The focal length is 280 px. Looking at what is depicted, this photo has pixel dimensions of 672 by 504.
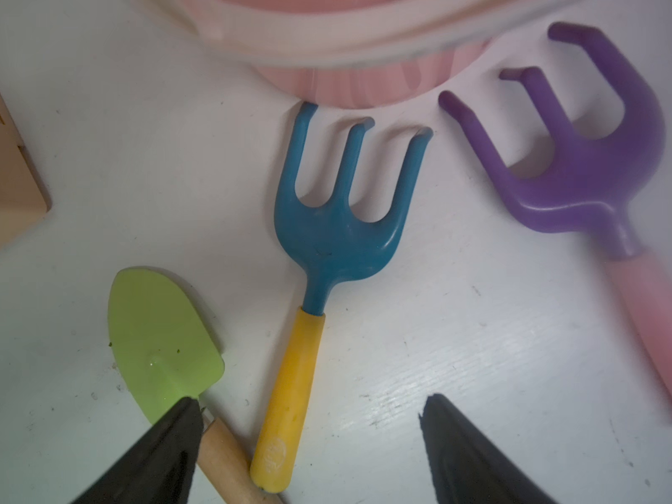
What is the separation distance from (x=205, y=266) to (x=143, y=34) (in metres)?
0.147

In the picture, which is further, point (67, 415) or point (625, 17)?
point (67, 415)

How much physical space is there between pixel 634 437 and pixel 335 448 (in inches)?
6.55

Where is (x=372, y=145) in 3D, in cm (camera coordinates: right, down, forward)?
(2.0, -5.9, 16.8)

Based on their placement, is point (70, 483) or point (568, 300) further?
point (70, 483)

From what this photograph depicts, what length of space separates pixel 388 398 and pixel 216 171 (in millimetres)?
171

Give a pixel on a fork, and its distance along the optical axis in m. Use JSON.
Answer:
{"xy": [341, 218], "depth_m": 0.149}

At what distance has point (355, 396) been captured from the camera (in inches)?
7.01

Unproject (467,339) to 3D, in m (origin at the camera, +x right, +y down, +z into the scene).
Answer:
(0.075, 0.048, 0.173)

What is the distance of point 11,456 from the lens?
195mm

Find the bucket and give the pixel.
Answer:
(352, 82)

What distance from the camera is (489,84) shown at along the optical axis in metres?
0.163

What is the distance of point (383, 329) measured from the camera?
0.175 meters

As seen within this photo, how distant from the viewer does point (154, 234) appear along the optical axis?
17.9cm

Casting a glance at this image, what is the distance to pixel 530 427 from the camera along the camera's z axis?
0.174 metres

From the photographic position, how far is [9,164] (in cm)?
16.5

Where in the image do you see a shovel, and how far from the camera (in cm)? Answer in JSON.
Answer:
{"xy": [162, 335], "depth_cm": 17.2}

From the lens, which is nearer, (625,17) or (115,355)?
(625,17)

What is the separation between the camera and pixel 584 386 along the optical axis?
0.171 meters

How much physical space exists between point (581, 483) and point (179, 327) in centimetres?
25.1
